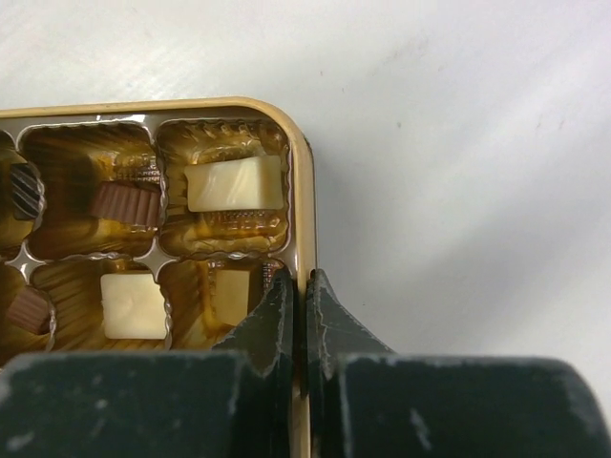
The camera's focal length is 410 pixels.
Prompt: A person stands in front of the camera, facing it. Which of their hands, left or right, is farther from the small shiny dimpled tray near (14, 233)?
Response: left

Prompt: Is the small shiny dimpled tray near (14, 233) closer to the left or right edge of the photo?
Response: left

